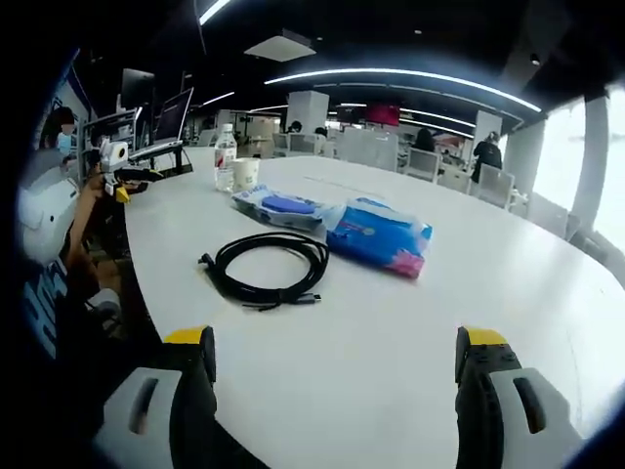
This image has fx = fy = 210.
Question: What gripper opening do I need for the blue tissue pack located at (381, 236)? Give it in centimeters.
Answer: It measures about 8 cm.

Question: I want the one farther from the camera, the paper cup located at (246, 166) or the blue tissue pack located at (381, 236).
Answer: Looks like the paper cup.

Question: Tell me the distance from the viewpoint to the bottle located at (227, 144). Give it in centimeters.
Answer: Somewhere near 44 cm.

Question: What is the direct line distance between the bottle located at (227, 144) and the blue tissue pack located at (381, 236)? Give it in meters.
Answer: They're about 0.44 m apart.

